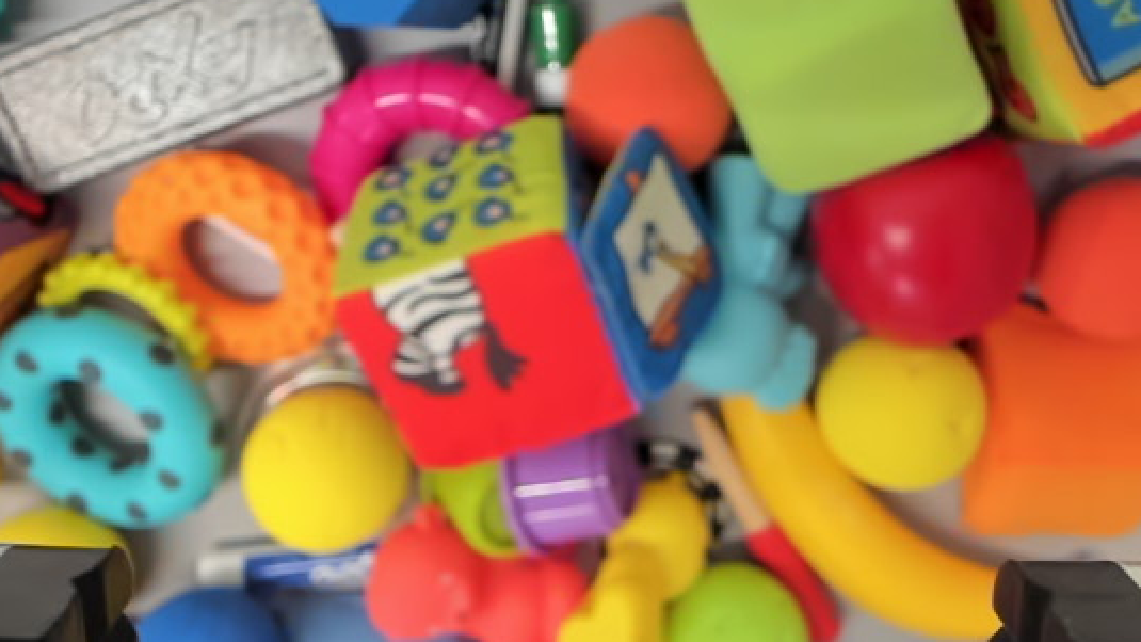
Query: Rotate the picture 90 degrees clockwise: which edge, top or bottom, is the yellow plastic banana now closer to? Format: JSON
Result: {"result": "bottom"}
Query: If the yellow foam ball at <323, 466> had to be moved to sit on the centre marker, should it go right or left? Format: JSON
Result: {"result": "right"}
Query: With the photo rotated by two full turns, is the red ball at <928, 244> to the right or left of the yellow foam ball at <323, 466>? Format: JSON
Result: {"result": "right"}
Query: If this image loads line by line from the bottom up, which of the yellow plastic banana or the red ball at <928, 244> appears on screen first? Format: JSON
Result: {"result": "the yellow plastic banana"}
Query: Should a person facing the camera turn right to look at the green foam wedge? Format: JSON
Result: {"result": "no"}
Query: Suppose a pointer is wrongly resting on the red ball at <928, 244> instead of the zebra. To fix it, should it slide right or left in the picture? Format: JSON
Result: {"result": "left"}
